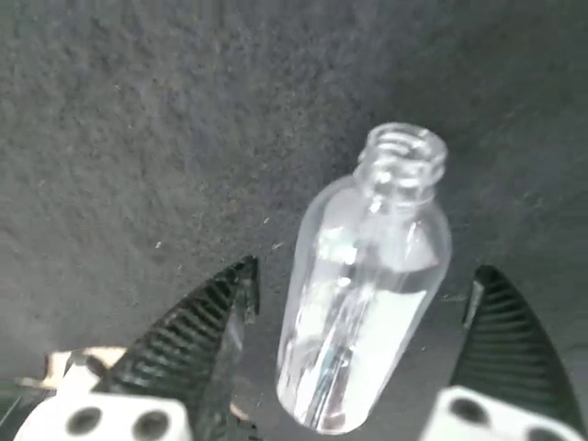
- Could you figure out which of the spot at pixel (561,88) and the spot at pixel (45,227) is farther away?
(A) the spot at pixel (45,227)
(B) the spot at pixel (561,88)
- (A) the spot at pixel (45,227)
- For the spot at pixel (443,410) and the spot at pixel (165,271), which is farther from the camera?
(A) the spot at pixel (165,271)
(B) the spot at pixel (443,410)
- (A) the spot at pixel (165,271)
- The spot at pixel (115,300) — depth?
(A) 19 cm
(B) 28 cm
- (A) 19 cm
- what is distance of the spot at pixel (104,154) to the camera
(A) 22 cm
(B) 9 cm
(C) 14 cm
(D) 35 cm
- (C) 14 cm
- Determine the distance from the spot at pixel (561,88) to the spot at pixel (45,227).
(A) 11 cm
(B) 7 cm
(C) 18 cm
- (C) 18 cm
